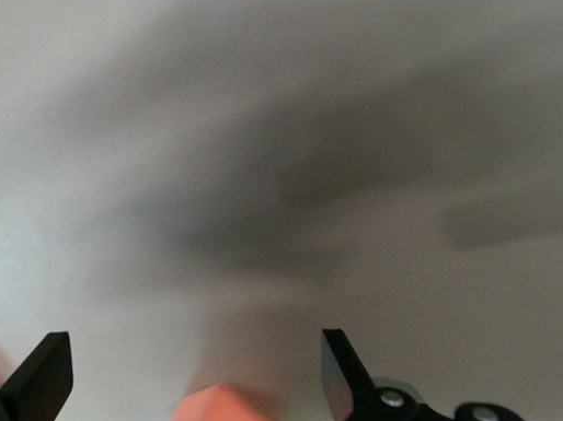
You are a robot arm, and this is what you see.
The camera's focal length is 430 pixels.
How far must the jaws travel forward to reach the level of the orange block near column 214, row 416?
about 126 millimetres

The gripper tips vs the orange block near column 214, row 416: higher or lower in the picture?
higher

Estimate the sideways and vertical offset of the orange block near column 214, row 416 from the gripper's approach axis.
right by 4 millimetres; down by 123 millimetres

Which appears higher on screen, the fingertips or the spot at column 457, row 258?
the spot at column 457, row 258

